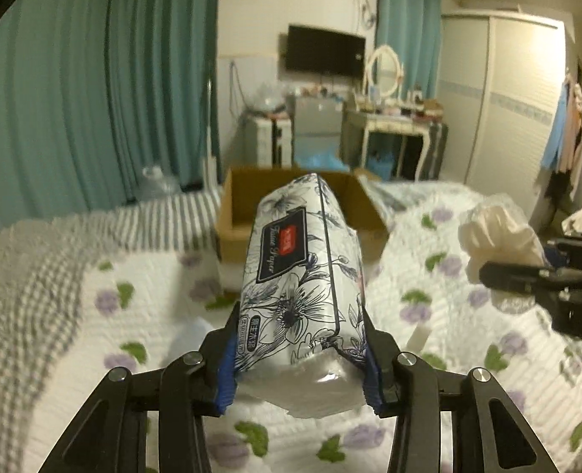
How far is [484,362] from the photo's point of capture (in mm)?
225

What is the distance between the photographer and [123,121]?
1594 mm

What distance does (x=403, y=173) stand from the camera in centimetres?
246.4

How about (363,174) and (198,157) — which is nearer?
(363,174)

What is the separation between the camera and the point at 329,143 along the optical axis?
6.179 ft

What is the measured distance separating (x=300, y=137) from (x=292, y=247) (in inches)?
71.64

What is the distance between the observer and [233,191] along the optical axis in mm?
431

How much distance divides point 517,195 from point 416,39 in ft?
5.697

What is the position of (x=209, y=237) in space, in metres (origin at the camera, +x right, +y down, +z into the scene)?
(-0.144, 0.001, 0.444)

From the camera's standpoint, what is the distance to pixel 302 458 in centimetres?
18.4

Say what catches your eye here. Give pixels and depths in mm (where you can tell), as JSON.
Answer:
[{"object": "wall TV", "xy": [325, 50], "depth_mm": 1729}, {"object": "wardrobe", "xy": [507, 99]}, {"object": "floral tissue paper pack", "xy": [300, 280], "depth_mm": 94}, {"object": "grey striped blanket", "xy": [25, 276]}, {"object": "open cardboard box", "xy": [237, 204], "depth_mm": 446}, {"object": "dressing table", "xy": [389, 119], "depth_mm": 1868}]

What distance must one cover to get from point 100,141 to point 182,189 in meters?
0.868

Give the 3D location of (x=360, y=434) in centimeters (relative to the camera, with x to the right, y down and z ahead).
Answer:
(6.9, 20.0, 20.2)

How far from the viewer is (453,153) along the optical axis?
7.180 ft

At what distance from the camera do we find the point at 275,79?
5.983 ft

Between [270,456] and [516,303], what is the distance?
0.806 feet

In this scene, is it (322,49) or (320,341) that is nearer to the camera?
(320,341)

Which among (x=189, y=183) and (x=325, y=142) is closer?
(x=325, y=142)
